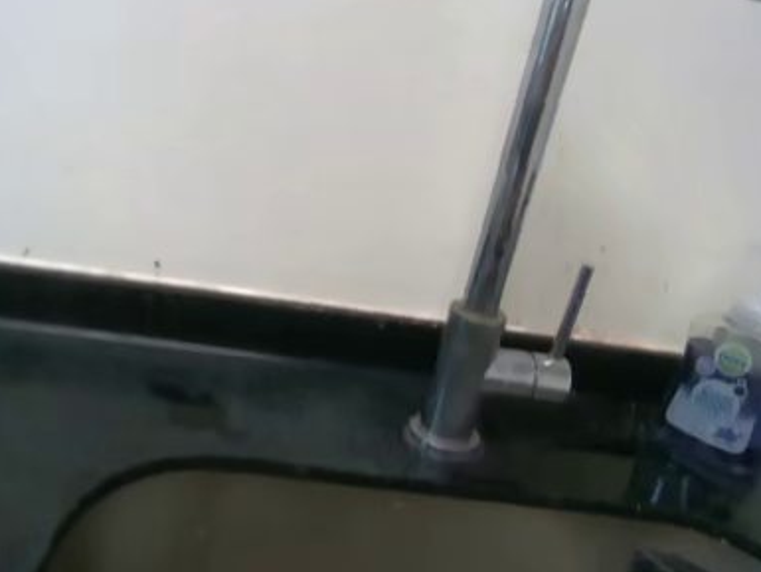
Starting at the faucet seen at (508,194) and applying the offset to the soap bottle seen at (738,381) twice, on which side of the soap bottle seen at (738,381) do you land, right or left?
right
To drag the soap bottle seen at (738,381) toward the middle of the image, which side of it do you hold, right or left?
left
Is the faucet seen at (508,194) inside a full-height crop that spans from the image's right edge to the gripper?
yes
